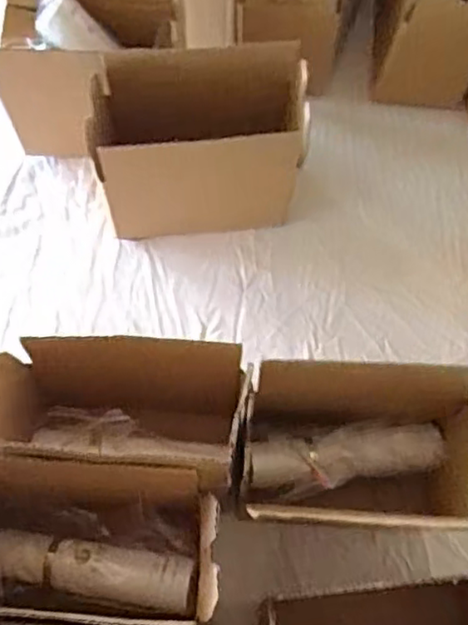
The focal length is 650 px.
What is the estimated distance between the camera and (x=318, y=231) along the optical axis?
0.726 metres

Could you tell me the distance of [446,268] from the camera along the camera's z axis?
2.335 ft

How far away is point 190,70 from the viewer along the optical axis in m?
0.618

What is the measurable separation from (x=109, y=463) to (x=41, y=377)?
121 mm

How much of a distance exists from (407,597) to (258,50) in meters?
0.495

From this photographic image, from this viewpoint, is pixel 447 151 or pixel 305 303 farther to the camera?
pixel 447 151

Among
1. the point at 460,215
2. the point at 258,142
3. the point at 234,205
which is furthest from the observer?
the point at 460,215

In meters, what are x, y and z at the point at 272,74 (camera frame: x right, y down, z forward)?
(0.035, -0.218, 0.624)

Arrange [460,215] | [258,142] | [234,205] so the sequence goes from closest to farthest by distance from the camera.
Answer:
[258,142] → [234,205] → [460,215]

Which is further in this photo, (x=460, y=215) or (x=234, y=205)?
(x=460, y=215)

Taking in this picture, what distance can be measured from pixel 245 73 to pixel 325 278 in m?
0.218

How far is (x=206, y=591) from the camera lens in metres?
0.449

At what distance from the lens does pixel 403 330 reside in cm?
68.3

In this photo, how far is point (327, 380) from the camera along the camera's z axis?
506 millimetres

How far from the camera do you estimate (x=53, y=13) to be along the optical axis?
65.3cm

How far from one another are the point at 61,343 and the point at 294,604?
0.988 ft

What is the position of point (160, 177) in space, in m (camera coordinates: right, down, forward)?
(-0.068, -0.122, 0.608)

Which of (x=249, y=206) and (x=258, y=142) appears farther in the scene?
(x=249, y=206)

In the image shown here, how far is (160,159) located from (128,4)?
19.8 centimetres

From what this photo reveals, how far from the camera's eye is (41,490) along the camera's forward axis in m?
0.520

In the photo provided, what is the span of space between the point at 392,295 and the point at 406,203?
0.113 m

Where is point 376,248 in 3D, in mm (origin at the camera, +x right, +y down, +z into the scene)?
(154, -68, 722)

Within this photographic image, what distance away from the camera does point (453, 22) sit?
0.679 metres
